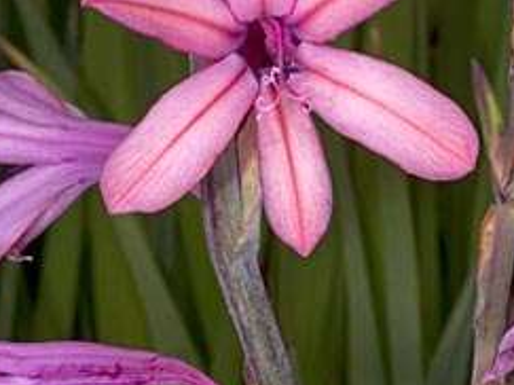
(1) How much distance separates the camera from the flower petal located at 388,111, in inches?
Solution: 15.3 in.
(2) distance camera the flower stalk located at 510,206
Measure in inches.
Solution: The camera is 16.9 in from the flower stalk located at 510,206.
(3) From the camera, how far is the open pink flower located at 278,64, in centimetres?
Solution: 40.5 cm.
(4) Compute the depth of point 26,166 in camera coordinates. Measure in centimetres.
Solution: 46.7 cm.
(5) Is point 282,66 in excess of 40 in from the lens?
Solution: no
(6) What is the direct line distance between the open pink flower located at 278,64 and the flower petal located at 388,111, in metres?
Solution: I get 0.024 m.
